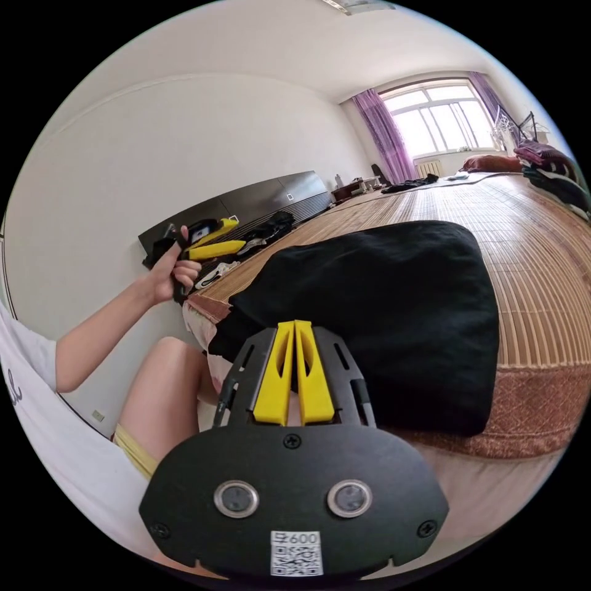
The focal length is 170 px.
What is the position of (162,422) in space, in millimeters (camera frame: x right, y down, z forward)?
(-307, 271, 277)

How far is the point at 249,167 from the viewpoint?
1.684 meters

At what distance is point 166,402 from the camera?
1.057 feet

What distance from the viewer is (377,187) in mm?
2536

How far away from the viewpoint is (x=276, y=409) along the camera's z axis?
0.198 ft

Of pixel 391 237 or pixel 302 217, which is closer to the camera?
pixel 391 237

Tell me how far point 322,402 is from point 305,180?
9.585 feet

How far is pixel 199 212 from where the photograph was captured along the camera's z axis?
1422 mm

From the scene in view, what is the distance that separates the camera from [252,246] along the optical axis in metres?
1.327

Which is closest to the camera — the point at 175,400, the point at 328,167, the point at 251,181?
the point at 175,400

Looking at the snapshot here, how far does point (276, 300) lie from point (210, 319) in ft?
0.993

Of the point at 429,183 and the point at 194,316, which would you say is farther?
the point at 429,183

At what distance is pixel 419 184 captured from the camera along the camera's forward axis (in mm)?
1043

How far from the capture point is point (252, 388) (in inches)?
2.67

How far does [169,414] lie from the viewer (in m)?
0.304

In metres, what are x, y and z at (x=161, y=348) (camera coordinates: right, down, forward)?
(-0.441, 0.141, 0.464)

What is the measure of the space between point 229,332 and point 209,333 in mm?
183

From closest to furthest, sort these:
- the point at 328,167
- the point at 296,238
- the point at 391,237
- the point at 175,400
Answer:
the point at 391,237
the point at 175,400
the point at 296,238
the point at 328,167

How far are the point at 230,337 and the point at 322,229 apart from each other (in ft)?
2.748

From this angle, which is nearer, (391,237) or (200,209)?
(391,237)

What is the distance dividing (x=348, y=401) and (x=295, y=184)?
2714 millimetres

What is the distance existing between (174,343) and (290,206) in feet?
7.078

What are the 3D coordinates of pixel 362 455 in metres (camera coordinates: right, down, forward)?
(0.021, 0.045, 0.038)
